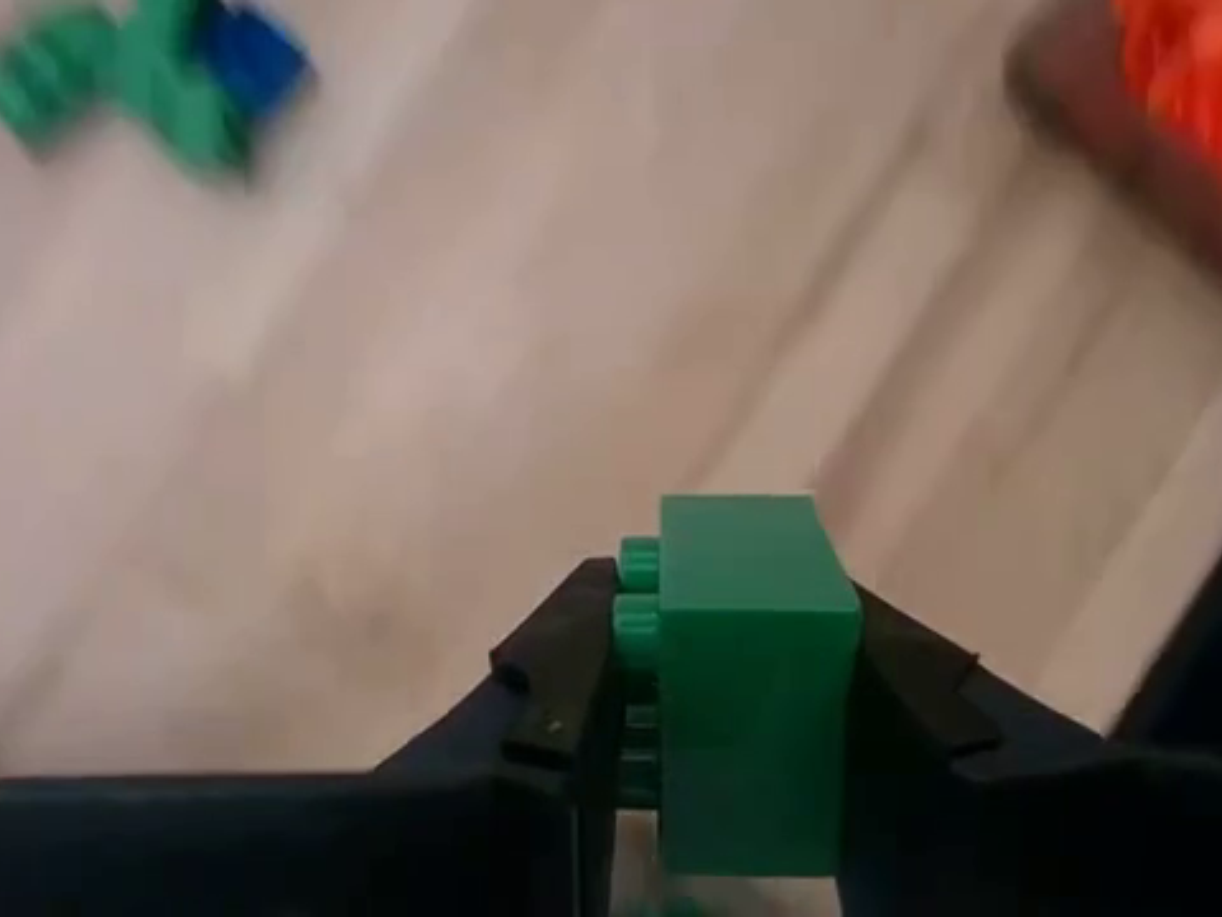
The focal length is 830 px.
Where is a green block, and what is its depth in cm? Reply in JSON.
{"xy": [754, 594], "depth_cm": 8.0}
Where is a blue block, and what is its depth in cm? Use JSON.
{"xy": [250, 54], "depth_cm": 31.9}
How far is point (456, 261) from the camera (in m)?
0.348
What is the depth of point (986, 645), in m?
0.379
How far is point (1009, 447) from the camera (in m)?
0.374
